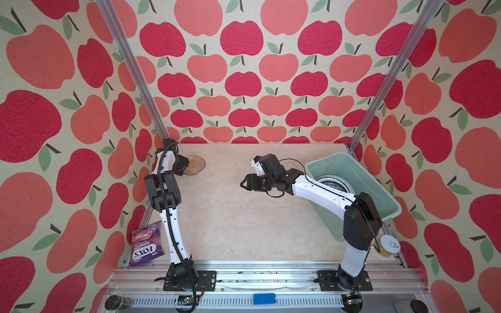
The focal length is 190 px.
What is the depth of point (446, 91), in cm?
65.9
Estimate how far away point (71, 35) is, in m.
0.582
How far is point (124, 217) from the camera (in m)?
0.837
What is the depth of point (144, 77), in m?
0.928
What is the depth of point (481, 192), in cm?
56.2
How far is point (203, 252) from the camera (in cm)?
82.5
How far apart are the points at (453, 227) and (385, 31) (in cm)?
78.9
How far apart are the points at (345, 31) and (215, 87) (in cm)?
62.7
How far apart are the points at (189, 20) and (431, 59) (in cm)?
95.7
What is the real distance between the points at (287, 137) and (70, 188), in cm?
105.1
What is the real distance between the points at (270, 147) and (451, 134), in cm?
80.5
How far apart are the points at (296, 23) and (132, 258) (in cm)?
118.9
